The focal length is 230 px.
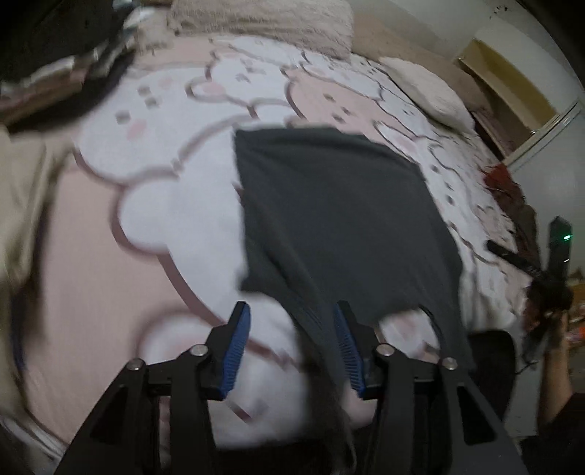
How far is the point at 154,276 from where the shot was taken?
165mm

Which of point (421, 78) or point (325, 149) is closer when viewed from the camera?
point (325, 149)

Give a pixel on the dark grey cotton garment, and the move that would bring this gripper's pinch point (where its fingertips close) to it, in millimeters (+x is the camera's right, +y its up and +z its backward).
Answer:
(336, 205), offset (56, 88, -134)

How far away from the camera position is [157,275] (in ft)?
0.546

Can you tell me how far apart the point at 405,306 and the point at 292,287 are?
146 millimetres

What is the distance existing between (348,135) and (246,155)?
0.616 feet

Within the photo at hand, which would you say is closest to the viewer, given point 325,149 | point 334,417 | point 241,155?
point 334,417

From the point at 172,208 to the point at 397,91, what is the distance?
84.3cm

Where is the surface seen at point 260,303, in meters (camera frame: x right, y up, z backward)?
(-0.026, -0.047, -0.190)

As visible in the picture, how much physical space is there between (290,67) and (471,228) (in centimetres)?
56.5

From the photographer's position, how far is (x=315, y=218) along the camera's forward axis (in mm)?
246

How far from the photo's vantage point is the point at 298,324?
192 millimetres

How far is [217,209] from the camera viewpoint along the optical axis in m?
0.215

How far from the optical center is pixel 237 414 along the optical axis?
5.61 inches

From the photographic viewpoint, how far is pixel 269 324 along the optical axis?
7.24 inches

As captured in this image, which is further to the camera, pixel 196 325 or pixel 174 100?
pixel 174 100

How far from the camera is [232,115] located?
11.14 inches

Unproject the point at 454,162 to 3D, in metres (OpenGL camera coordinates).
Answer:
(0.499, 0.264, -0.508)
